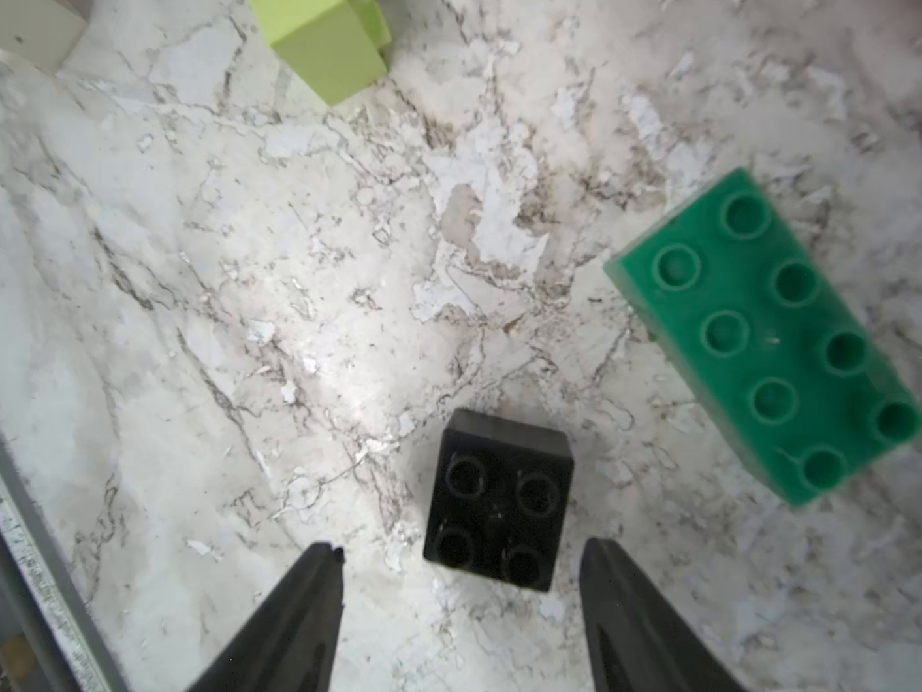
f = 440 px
The alignment correction needed for the green oblong brick at (770, 339) in the gripper's frame is 6.8cm right and 4.2cm up.
In the wrist camera view, aligning the jaws with the black brick at (498, 494) takes a move of 1.0cm right and 0.8cm up.
The green oblong brick at (770, 339) appears at a camera distance of 9.4cm.
